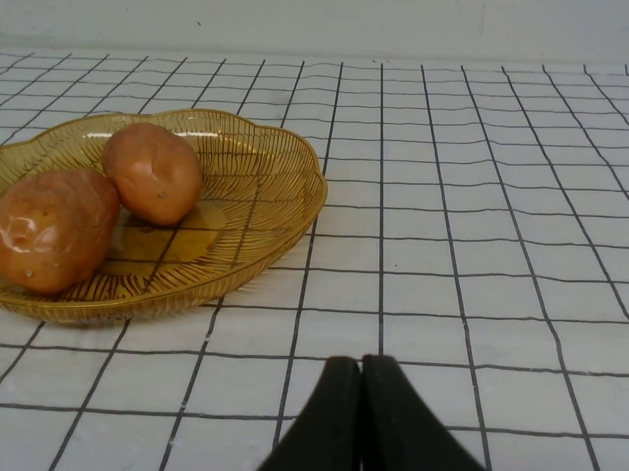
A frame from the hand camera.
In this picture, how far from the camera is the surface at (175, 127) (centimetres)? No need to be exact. 49
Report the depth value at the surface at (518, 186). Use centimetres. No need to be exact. 47
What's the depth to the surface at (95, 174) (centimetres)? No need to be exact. 38
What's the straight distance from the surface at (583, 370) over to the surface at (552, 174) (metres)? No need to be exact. 0.22
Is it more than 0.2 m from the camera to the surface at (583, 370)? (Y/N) Y
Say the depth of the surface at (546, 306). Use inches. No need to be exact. 14
